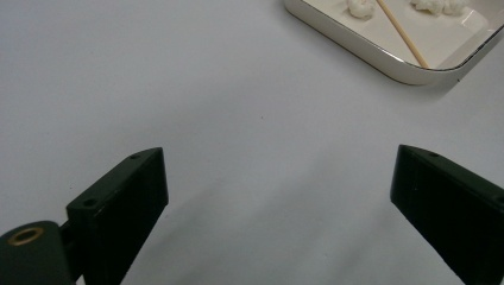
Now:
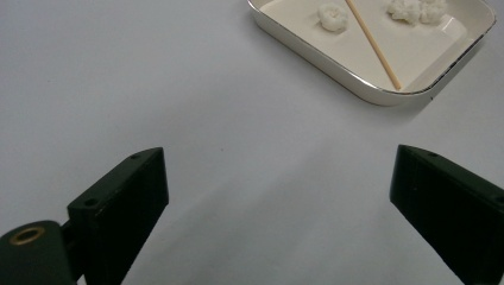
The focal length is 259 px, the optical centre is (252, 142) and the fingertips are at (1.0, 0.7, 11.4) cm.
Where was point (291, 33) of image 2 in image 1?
[324, 14]
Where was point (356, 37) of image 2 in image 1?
[382, 24]
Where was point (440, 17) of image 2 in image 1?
[461, 9]
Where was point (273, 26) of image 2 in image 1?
[306, 9]
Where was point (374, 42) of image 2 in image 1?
[400, 29]
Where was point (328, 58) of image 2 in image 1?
[360, 37]
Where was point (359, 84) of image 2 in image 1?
[391, 62]
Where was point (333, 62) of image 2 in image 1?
[365, 40]
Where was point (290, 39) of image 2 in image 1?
[322, 21]
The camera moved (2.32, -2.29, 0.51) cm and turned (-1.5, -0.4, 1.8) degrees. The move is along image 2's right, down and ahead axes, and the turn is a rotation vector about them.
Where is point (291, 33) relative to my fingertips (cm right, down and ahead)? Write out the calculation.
Match in image 1: (324, 14)
Lens distortion: small
Without the rotation = (324, 14) rotated by (1.5, 0.4, -1.8) degrees = (323, 3)
Shift in x = 323 − 291 = 32 px
Pixels from centre = 323 − 252 = 71 px
Depth = (focal length × move right − pixels from centre × move ahead) ÷ shift = (259 × 2.32 − 71 × 0.51) ÷ 32 = (600.88 − 36.21) ÷ 32 = 564.67 ÷ 32 = 17.6 cm
Right of the camera = (x − centre x) × depth ÷ focal length = (291 − 252) × 17.6 ÷ 259 = 2.7 cm
Down from the camera = (y − centre y) × depth ÷ focal length = (33 − 142) × 17.6 ÷ 259 = -7.4 cm
Offset = (right, down, depth) − fingertips = (2.7, -7.4, 17.6) − (1.0, 0.7, 11.4) = (1.7, -8.1, 6.2) cm
Would closing now pinch that exact spot? no
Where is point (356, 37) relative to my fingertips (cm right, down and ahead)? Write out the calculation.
Match in image 1: (382, 24)
Lens distortion: small
Without the rotation = (382, 24) rotated by (1.5, 0.4, -1.8) degrees = (382, 11)
Shift in x = 382 − 356 = 26 px
Pixels from centre = 382 − 252 = 130 px
Depth = (focal length × move right − pixels from centre × move ahead) ÷ shift = (259 × 2.32 − 130 × 0.51) ÷ 26 = (600.88 − 66.3) ÷ 26 = 534.58 ÷ 26 = 20.6 cm
Right of the camera ≈ 8.3 cm
Down from the camera ≈ -8.5 cm
Offset = (right, down, depth) − fingertips = (8.3, -8.5, 20.6) − (1.0, 0.7, 11.4) = (7.3, -9.2, 9.2) cm
Would closing now pinch that exact spot? no
